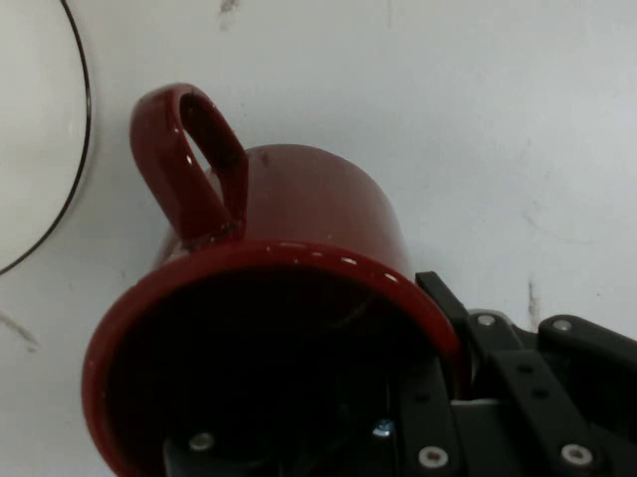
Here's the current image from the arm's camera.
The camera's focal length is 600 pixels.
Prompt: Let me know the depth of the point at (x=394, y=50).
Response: 280 millimeters

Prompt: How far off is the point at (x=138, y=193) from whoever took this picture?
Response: 301 millimeters

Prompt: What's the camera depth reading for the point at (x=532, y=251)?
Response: 290 millimeters

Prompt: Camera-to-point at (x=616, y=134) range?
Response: 279 millimeters

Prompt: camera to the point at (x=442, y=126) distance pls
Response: 283 millimeters

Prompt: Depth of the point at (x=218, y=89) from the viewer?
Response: 289 millimeters

